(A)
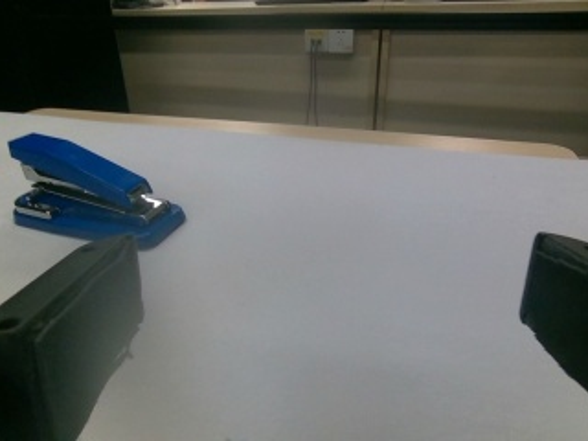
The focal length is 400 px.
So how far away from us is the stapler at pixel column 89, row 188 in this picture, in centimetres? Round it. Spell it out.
Twenty-eight centimetres
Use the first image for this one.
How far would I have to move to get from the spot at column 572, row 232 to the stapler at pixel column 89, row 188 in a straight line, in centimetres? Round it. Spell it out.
Thirty-three centimetres
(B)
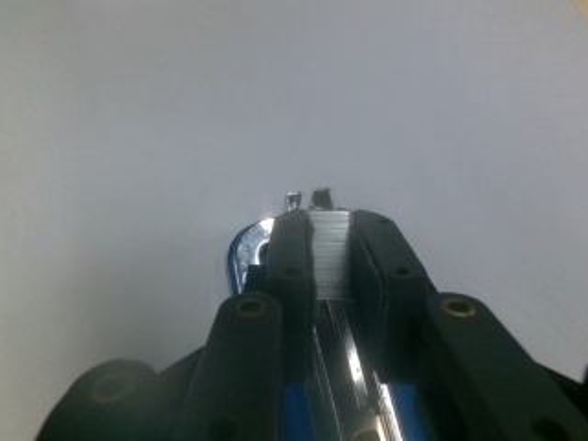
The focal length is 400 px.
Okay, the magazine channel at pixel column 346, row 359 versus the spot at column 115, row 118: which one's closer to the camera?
The magazine channel at pixel column 346, row 359
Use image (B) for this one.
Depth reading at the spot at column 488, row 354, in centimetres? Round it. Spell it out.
Six centimetres
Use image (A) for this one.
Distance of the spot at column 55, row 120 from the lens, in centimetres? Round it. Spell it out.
Fifty-three centimetres
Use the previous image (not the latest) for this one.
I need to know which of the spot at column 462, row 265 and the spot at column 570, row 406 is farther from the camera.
The spot at column 462, row 265
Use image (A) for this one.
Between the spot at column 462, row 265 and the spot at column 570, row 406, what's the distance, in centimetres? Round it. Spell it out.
Nine centimetres
